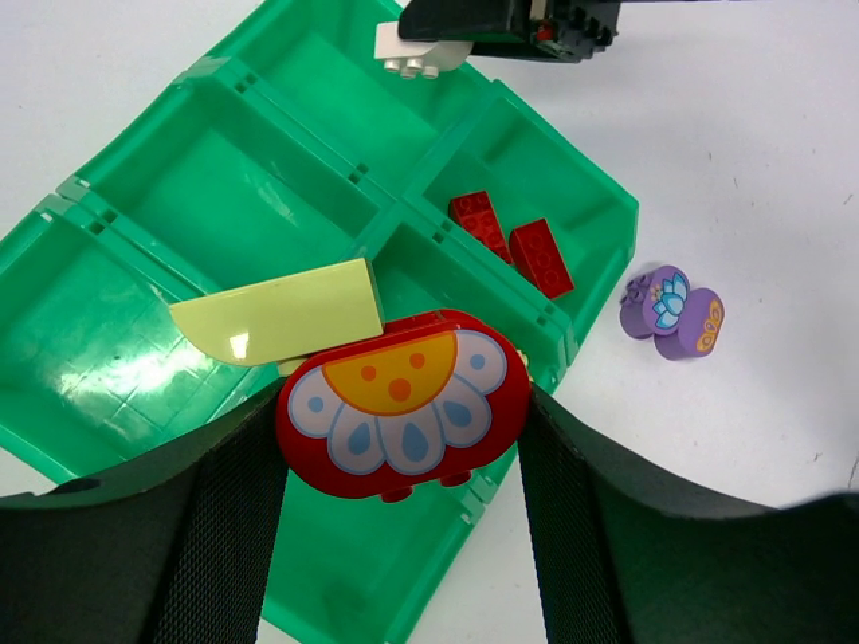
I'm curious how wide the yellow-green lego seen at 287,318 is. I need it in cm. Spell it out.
two centimetres
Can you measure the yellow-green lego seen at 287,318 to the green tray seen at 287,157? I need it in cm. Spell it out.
twenty-six centimetres
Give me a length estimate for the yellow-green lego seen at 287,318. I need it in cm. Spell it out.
four centimetres
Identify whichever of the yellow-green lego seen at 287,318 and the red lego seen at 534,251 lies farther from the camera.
the red lego
